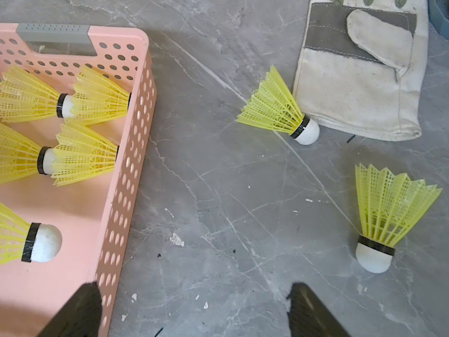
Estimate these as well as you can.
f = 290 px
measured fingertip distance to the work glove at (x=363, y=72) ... 333 mm
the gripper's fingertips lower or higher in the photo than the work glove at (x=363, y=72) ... lower
